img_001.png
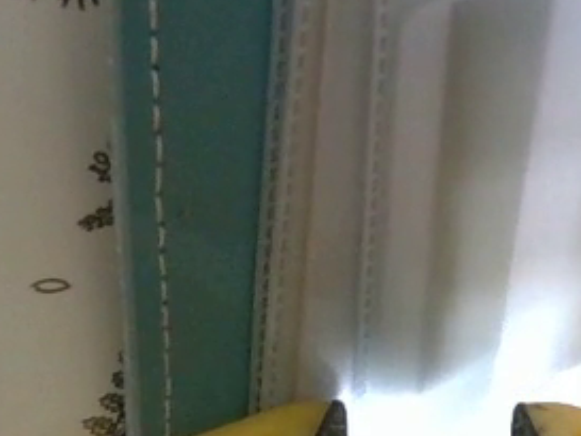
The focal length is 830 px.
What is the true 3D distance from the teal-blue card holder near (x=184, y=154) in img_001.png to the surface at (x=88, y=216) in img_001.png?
Just about 0.5 inches.

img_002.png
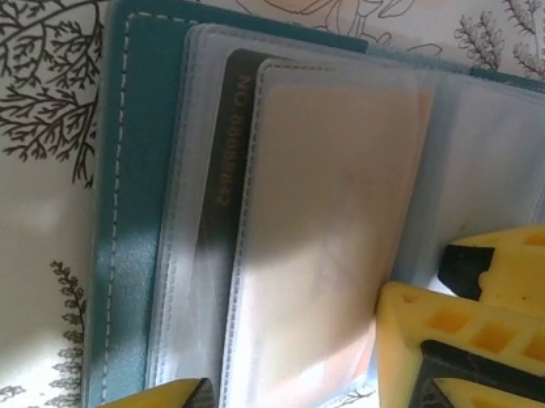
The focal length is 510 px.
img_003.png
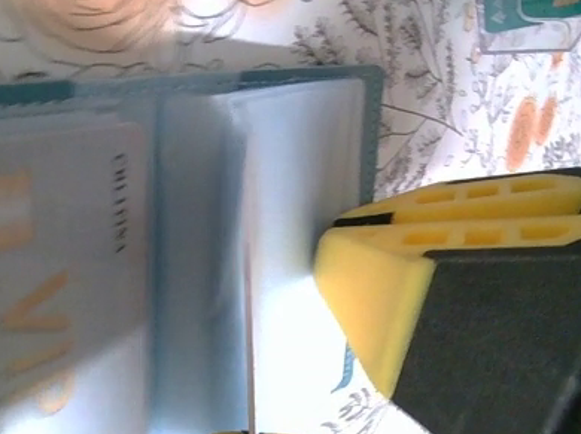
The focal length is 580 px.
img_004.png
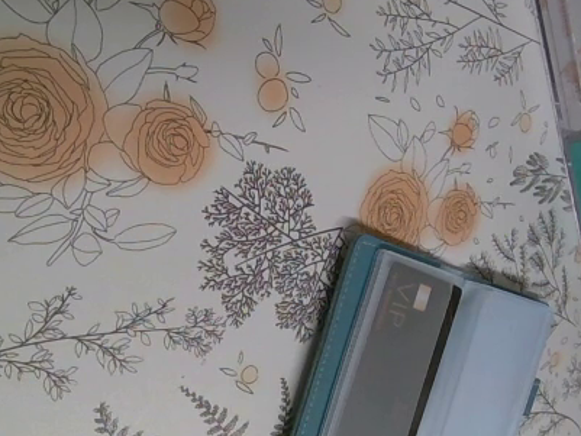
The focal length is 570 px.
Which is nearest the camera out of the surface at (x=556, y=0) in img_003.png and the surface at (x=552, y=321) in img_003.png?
The surface at (x=552, y=321) in img_003.png is nearer.

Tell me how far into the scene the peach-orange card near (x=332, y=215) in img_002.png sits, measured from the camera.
About 4.6 inches from the camera.

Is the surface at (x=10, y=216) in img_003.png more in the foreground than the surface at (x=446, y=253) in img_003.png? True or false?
True

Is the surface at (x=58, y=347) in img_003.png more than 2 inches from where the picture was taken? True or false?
True

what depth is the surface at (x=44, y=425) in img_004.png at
6.5 inches or so.

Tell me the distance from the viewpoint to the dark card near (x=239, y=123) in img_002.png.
Estimated at 3.8 inches.

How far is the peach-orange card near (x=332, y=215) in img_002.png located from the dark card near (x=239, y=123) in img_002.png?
Looks like 1.3 inches.

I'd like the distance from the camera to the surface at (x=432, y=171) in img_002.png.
5.3 inches.

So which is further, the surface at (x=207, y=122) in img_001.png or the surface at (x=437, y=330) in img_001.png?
Looks like the surface at (x=437, y=330) in img_001.png.

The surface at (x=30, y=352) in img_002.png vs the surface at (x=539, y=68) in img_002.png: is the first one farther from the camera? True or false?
False

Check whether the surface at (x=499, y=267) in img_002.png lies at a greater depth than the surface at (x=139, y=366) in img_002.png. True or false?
True

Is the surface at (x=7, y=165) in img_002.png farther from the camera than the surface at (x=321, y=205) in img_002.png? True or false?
False

